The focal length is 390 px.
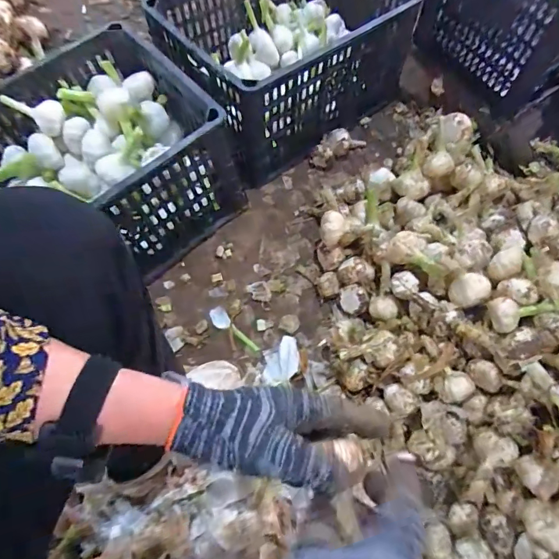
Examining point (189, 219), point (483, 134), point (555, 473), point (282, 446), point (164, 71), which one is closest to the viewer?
point (282, 446)

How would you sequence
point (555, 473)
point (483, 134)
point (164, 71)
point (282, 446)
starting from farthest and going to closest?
point (483, 134), point (164, 71), point (555, 473), point (282, 446)

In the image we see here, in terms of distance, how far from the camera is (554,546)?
0.455 metres

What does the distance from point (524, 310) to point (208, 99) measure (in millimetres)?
545

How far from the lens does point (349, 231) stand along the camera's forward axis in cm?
68.8

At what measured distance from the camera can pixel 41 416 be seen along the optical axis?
0.259 meters

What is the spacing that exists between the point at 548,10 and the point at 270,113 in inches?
20.19

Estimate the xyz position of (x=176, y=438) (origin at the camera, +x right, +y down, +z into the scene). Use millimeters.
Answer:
(-70, 110, 273)

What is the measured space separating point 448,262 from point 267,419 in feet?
1.361

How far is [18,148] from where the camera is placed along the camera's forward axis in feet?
2.242

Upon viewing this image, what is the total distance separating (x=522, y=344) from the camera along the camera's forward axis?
0.496 meters

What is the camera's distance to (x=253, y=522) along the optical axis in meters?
0.515

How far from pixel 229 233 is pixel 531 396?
1.896 feet

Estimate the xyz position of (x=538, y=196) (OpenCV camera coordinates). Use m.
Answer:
(0.490, -0.156, 0.711)

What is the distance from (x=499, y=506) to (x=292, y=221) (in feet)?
1.909

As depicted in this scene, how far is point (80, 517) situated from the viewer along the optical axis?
1.857 ft

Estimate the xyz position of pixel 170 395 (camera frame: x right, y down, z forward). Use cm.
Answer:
(-7.7, 8.3, 28.4)

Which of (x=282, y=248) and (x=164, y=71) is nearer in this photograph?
(x=164, y=71)

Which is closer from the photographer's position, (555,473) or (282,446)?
(282,446)

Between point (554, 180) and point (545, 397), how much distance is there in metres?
0.431

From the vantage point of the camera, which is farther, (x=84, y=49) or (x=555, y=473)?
(x=84, y=49)

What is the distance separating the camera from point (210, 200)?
2.331 feet

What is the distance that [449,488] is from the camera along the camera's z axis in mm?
581
